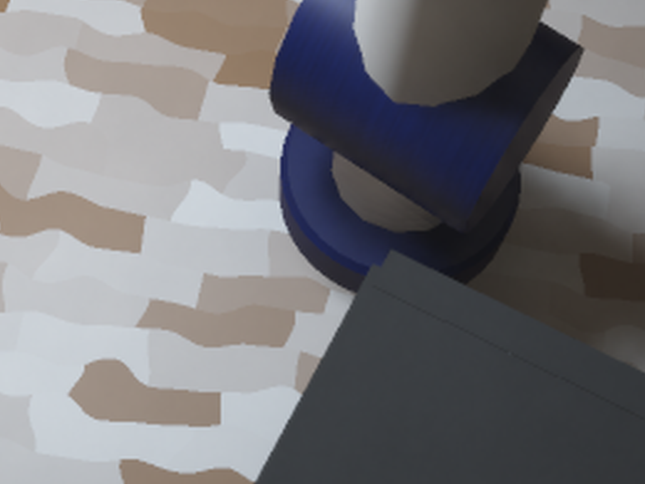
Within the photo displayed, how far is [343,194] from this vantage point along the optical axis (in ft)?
1.962

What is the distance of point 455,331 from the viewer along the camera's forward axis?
39.5 centimetres

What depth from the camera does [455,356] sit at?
390 mm

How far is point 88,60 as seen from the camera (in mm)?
673

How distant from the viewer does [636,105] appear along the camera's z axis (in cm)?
68.6

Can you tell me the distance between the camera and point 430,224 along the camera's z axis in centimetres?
59.3
